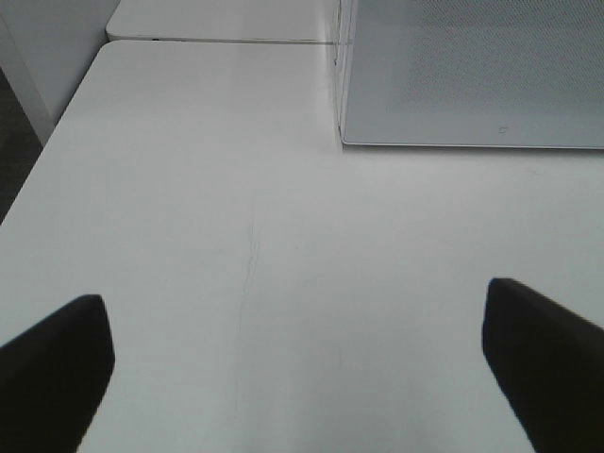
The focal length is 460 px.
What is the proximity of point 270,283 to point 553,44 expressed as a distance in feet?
1.178

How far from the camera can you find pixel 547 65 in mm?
475

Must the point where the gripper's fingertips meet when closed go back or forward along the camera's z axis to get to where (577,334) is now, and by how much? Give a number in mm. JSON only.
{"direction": "back", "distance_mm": 31}

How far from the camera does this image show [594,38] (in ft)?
1.482

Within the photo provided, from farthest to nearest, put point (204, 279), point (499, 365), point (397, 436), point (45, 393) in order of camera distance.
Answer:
point (204, 279), point (397, 436), point (499, 365), point (45, 393)

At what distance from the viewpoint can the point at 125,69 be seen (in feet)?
2.291

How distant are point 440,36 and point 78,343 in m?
0.439

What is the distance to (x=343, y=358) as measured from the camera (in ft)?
1.264

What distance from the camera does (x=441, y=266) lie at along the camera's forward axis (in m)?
0.449

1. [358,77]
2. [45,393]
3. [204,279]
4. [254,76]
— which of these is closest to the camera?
[45,393]

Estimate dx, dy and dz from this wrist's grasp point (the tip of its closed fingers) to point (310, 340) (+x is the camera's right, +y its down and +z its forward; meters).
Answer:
(0.008, 0.082, 0.275)

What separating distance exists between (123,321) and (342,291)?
0.195 metres

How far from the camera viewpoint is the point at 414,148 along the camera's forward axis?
0.568 meters

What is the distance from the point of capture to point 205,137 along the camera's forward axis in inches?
23.06

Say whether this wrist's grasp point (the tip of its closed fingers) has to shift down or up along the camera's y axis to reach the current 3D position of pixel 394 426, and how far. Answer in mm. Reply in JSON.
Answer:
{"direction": "down", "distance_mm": 132}

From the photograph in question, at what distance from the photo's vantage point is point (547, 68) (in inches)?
18.76

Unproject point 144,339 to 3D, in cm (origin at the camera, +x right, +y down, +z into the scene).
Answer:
(-13.1, 11.3, 39.6)

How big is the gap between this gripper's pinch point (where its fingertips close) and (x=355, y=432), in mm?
266

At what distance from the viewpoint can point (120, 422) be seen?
350 millimetres

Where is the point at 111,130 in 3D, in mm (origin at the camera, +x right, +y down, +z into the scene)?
(-239, -95, 595)

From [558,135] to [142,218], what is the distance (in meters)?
0.474

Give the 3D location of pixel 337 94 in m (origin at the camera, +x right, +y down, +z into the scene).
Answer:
(0.048, -0.143, 0.599)

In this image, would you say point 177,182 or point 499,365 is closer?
point 499,365

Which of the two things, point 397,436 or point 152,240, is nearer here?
point 397,436

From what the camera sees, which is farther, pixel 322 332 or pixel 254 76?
pixel 254 76

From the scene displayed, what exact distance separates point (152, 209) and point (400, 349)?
0.954ft

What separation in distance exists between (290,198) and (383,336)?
0.603ft
